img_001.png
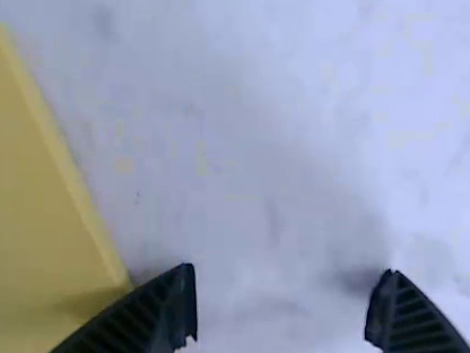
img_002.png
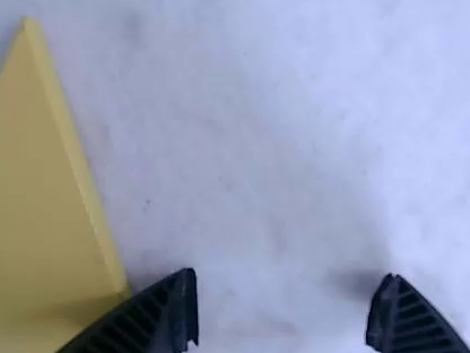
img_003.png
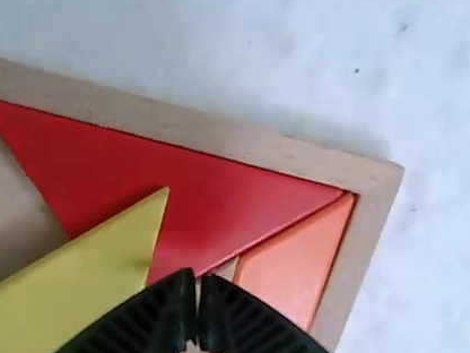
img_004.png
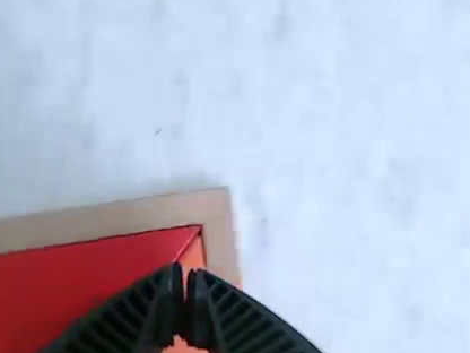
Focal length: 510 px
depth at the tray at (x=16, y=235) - 14 cm
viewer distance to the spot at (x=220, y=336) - 10 cm
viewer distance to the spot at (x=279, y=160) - 16 cm
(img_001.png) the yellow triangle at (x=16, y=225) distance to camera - 12 cm
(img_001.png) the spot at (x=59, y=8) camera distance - 11 cm
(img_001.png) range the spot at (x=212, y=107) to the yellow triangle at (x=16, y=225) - 5 cm
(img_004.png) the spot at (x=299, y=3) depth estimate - 16 cm
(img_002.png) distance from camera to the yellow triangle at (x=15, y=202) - 12 cm
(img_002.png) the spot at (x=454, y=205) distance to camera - 13 cm
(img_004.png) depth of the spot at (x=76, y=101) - 15 cm
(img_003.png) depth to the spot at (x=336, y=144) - 14 cm
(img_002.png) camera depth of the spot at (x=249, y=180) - 12 cm
